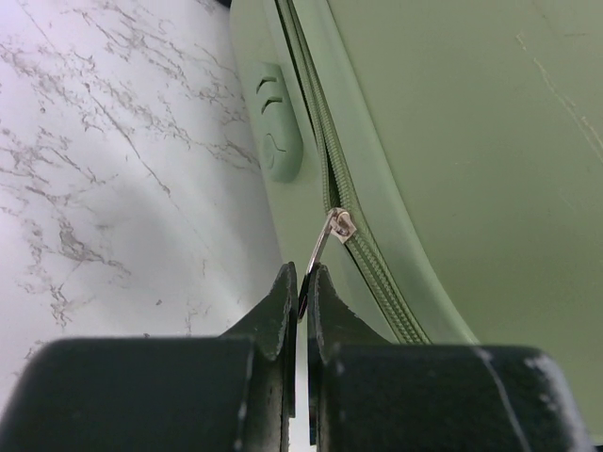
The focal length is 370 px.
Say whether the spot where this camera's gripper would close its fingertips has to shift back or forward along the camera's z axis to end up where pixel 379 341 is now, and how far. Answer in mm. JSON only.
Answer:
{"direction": "back", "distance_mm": 73}

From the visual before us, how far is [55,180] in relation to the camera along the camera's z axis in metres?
0.237

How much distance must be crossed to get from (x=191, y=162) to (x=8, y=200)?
0.395ft

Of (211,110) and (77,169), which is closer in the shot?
(77,169)

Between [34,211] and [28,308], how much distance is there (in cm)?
5.9

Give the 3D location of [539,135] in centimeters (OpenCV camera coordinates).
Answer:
(7.6, -3.0, 11.9)

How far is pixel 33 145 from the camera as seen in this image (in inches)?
9.32

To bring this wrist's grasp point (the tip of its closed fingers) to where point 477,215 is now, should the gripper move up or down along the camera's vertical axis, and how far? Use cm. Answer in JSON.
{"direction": "up", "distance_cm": 2.3}

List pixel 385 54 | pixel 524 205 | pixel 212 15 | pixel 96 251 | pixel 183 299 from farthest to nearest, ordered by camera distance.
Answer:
pixel 212 15 > pixel 183 299 > pixel 96 251 > pixel 385 54 > pixel 524 205

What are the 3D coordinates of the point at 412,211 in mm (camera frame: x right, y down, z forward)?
(38, -6, 131)

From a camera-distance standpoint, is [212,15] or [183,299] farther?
[212,15]

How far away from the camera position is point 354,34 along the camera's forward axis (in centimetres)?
15.6

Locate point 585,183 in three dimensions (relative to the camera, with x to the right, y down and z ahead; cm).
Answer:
(8.6, -1.4, 11.3)

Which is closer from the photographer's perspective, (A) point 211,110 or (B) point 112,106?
(B) point 112,106

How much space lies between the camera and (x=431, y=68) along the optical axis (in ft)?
0.451

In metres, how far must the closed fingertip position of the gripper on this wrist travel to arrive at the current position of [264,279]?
0.153

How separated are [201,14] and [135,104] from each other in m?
0.129

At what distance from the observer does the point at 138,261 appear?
0.820 ft

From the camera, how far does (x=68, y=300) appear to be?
0.726 ft

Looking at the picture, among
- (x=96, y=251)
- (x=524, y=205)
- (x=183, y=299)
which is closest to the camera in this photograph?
(x=524, y=205)

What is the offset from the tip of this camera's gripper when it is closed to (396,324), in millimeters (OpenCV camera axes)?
(34, 16, -17)

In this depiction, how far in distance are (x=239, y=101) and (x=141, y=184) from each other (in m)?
0.125

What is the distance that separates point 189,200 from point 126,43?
14.0 centimetres

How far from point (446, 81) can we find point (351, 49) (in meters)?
0.044

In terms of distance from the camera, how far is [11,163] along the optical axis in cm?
22.7

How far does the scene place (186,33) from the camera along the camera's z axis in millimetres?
330

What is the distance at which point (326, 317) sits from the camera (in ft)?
0.301
